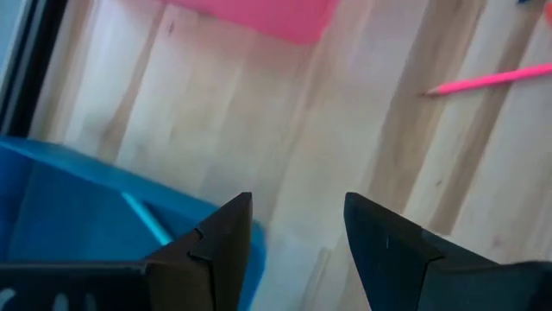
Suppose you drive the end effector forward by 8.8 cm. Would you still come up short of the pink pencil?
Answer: yes
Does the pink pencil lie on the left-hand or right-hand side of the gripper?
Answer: right
